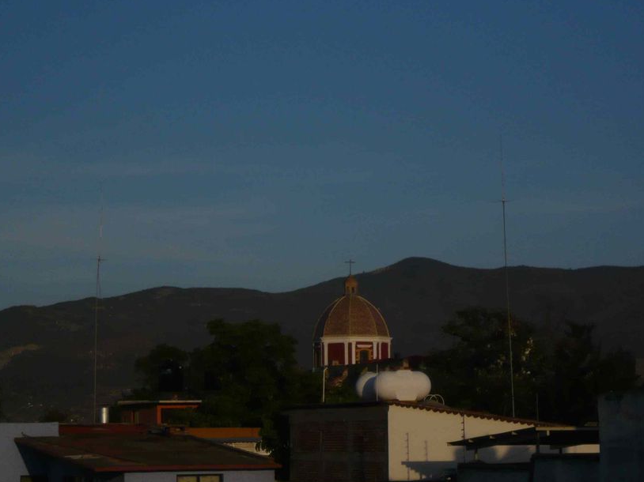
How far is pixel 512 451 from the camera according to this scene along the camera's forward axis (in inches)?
1427

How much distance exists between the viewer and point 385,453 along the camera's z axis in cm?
3760

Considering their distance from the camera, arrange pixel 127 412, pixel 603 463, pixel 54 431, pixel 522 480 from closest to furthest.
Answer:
1. pixel 603 463
2. pixel 522 480
3. pixel 54 431
4. pixel 127 412

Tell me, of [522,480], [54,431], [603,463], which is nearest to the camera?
[603,463]

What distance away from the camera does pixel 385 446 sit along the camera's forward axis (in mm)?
37638

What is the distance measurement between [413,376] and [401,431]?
8.82ft

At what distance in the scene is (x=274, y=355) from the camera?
6732 centimetres

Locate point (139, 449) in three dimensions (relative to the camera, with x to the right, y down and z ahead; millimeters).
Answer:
(-4521, 5170, 31284)

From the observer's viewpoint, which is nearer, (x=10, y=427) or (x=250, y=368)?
(x=10, y=427)

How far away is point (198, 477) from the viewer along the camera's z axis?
95.5ft

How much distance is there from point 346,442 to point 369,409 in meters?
1.74

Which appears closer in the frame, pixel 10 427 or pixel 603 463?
pixel 603 463

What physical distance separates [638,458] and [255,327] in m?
47.7

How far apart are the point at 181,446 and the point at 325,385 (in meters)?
39.5

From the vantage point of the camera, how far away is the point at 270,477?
29.6 meters

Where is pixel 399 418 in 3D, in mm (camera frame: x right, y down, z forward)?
(2348, 5354, 37959)

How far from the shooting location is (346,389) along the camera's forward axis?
220ft

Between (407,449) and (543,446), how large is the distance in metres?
4.40

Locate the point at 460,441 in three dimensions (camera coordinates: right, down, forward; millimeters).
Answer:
(3895, 5628, 35312)

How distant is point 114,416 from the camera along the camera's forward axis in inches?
3117

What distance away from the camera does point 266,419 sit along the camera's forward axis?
170ft

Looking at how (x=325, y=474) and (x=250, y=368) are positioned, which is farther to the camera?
(x=250, y=368)

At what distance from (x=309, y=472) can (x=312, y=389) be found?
2335 cm
